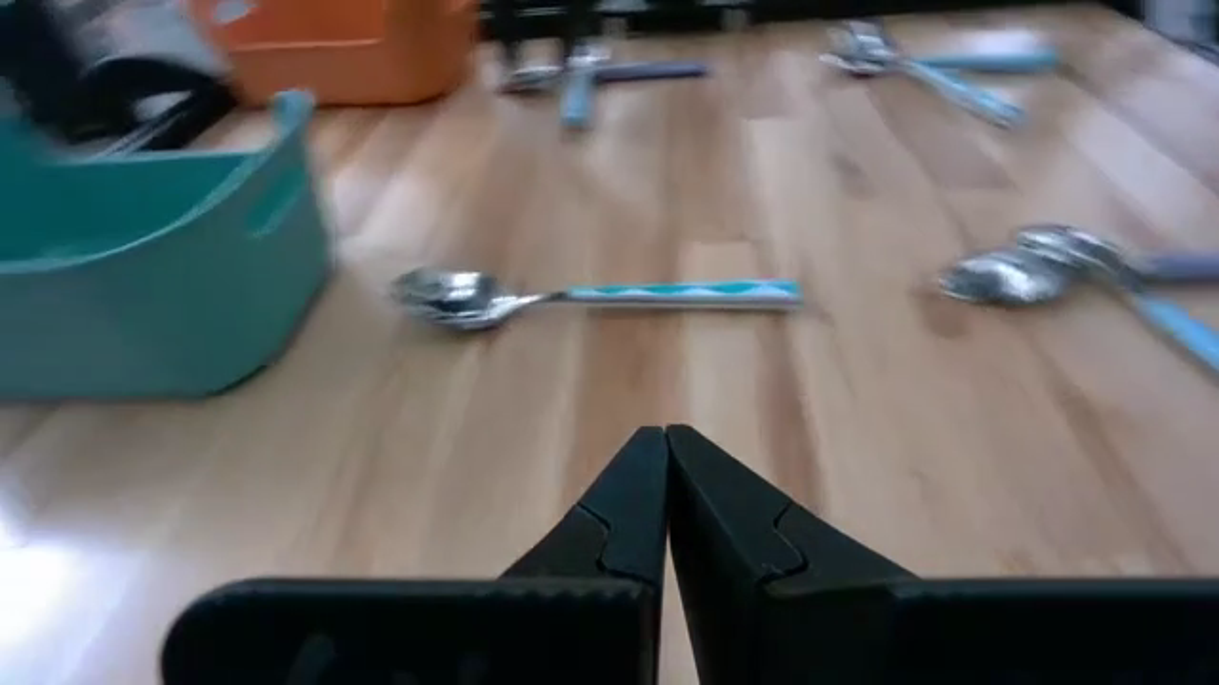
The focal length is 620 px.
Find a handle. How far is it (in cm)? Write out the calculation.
Pixel: (717, 293)
Opposite edges: (562, 294), (800, 294)
Apparent span = 800 - 562 = 238 px
True span: about 10.5 cm
Depth = focal length * true span / apparent span = 620 * 10.5 / 238 = 27.4 cm
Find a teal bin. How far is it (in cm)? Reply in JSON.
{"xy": [166, 244], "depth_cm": 20.8}
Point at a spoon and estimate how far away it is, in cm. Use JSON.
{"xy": [463, 301], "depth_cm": 27.0}
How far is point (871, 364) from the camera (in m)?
0.243
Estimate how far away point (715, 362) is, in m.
0.250
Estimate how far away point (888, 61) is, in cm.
45.6
